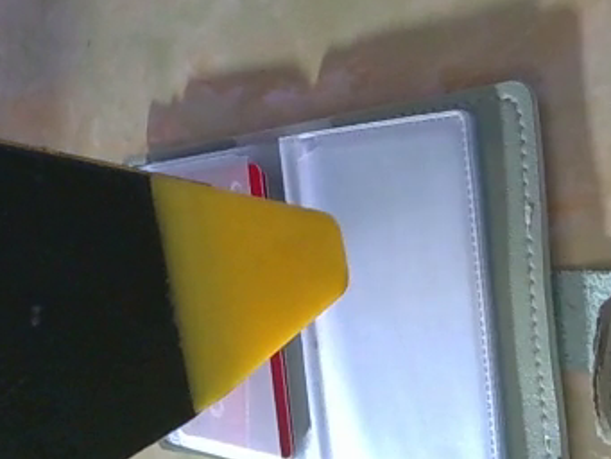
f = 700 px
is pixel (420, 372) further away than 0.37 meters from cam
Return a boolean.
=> False
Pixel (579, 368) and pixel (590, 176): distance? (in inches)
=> 1.6 inches.
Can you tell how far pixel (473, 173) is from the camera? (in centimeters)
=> 14.8 centimeters.
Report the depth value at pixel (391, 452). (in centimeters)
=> 17.5 centimeters.
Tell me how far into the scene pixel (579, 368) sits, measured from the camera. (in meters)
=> 0.142 meters.
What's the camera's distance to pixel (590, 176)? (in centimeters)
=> 13.7 centimeters.
